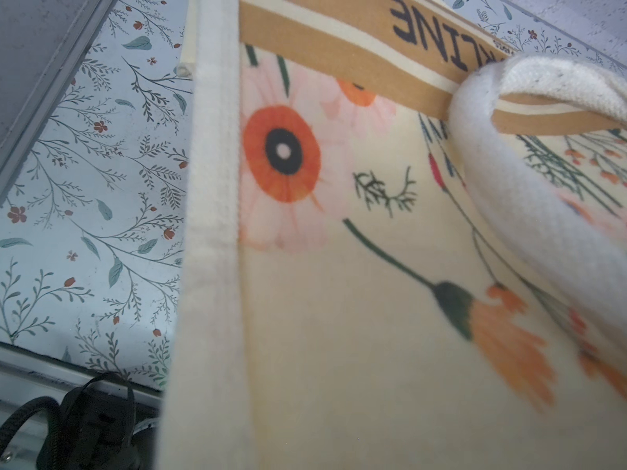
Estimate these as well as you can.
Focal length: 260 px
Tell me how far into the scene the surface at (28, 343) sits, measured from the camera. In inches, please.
9 inches
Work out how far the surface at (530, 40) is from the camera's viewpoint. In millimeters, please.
477 millimeters
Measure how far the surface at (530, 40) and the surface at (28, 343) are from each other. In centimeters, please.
81 centimeters
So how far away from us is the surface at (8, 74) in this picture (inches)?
11 inches
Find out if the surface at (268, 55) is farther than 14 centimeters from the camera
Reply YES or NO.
NO
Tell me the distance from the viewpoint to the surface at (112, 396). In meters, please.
0.25 meters
